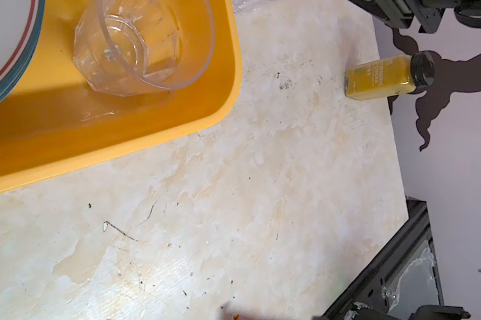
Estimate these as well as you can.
Please work out how wide the small bottle near (x=395, y=75) is. Measure in centimeters. Format: JSON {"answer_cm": 4.7}
Need depth of the small bottle near (x=395, y=75) from the camera. Measure in centimeters. Format: JSON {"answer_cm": 44.2}
